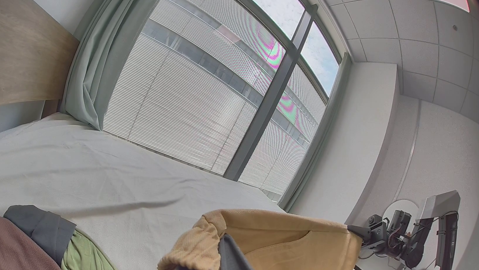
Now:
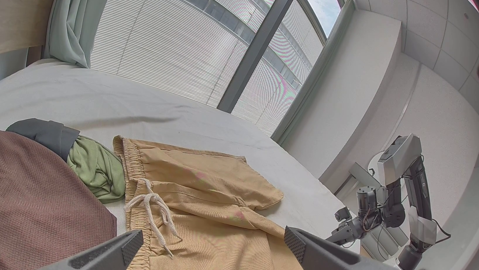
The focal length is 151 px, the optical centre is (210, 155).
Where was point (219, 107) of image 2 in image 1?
[227, 171]
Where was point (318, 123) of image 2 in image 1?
[328, 181]
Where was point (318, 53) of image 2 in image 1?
[322, 112]
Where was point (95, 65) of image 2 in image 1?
[108, 126]
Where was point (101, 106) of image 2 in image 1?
[103, 185]
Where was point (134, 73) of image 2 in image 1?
[145, 137]
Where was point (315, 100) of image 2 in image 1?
[324, 157]
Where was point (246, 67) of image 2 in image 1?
[253, 132]
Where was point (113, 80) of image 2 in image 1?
[122, 145]
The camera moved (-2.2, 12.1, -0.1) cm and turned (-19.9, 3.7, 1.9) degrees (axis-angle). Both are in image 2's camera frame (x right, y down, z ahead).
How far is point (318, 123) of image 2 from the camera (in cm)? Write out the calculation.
Same point in image 1: (328, 181)
Lens distortion: too large to triangulate
Depth ≈ 173.9 cm
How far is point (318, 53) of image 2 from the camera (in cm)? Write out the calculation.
Same point in image 1: (322, 112)
Lens distortion: too large to triangulate
Depth ≈ 159.0 cm
